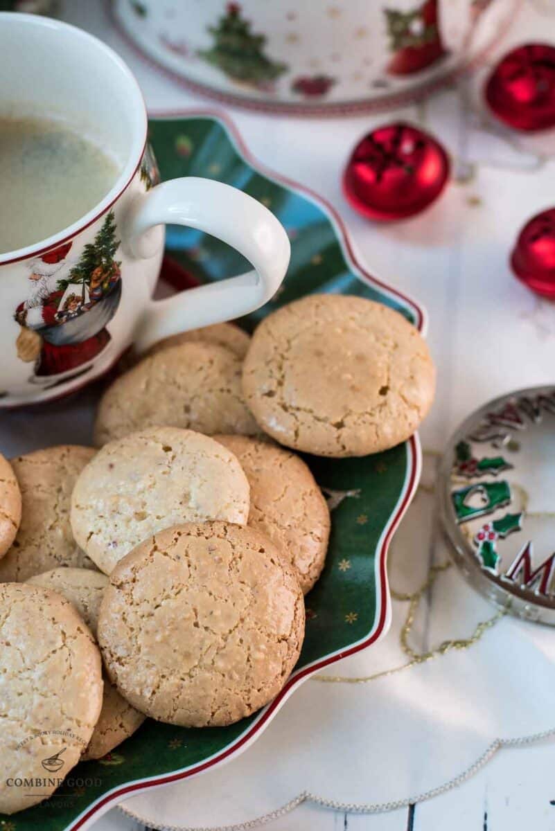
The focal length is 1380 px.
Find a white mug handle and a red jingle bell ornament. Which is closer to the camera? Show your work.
White mug handle: at (224, 226), depth: about 38.9 cm
Red jingle bell ornament: at (395, 172), depth: about 50.7 cm
Comparison: 38.9 < 50.7
Closer to the camera: white mug handle
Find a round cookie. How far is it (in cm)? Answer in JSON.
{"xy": [201, 623], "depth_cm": 37.3}
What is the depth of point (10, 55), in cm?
43.2
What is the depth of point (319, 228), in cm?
48.3
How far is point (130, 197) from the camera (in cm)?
39.7
